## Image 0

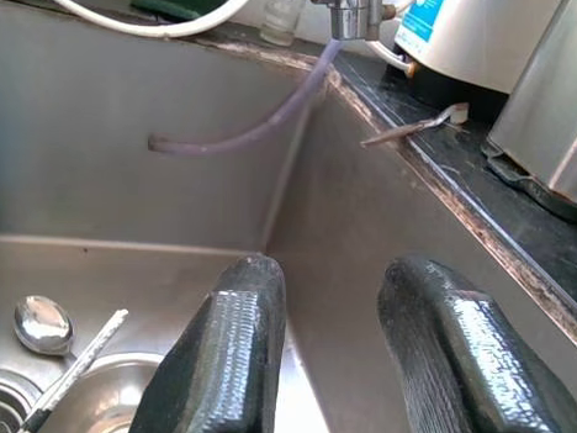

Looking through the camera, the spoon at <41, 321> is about 0.40 m away.
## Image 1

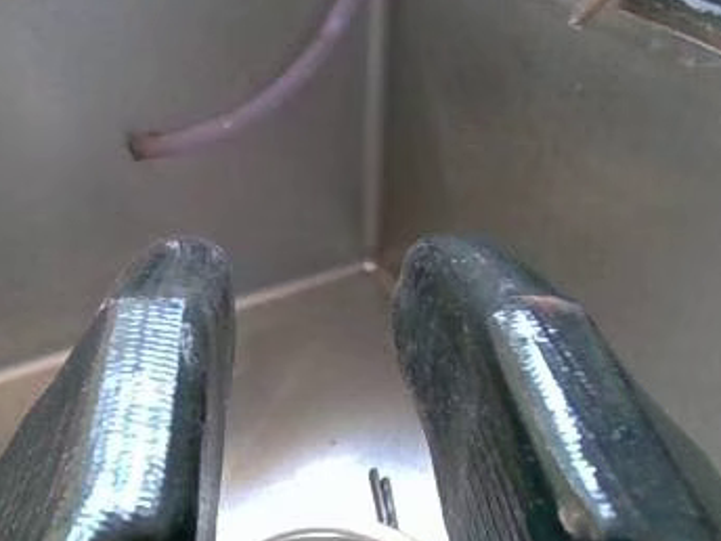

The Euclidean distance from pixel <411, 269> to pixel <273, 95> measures 0.35 m.
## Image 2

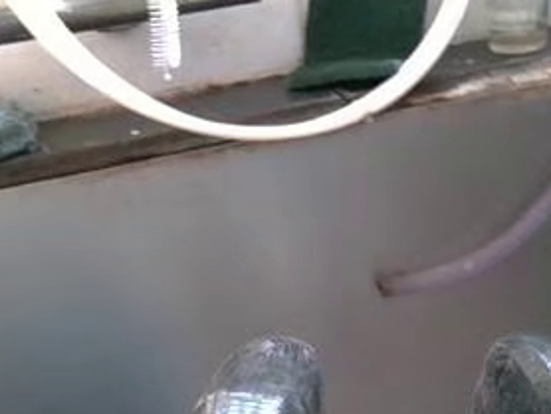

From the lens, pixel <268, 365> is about 0.08 m away.
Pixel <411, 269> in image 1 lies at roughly 0.10 m from the camera.
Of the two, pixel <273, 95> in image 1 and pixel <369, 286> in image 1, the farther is pixel <369, 286> in image 1.
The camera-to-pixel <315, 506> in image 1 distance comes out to 0.40 m.
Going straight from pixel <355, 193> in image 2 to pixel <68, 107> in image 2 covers 0.15 m.
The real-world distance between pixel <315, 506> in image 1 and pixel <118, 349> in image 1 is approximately 0.35 m.
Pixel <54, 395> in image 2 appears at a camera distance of 0.42 m.
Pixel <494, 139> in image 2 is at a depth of 0.42 m.
